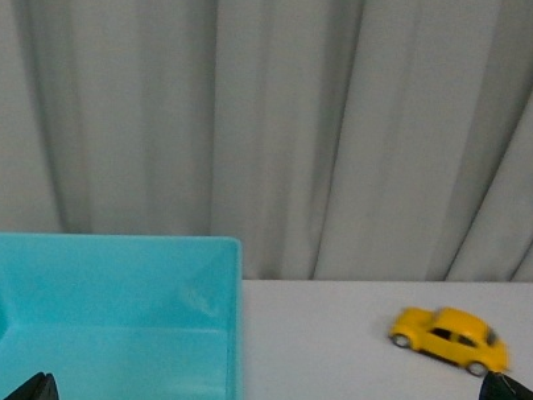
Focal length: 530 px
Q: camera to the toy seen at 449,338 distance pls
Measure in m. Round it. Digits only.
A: 0.48
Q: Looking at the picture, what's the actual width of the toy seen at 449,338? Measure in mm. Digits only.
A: 49
